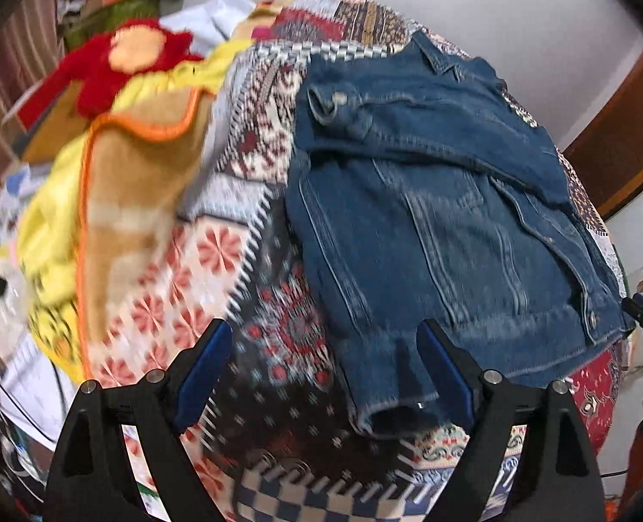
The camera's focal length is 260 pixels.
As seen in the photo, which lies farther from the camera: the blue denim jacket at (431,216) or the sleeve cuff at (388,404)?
The blue denim jacket
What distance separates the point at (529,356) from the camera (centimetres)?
12.4 cm
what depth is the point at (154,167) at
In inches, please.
7.0 in
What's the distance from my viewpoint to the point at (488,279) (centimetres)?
15.5 cm
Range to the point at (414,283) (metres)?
0.162 m
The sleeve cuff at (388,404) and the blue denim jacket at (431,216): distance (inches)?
5.6 in
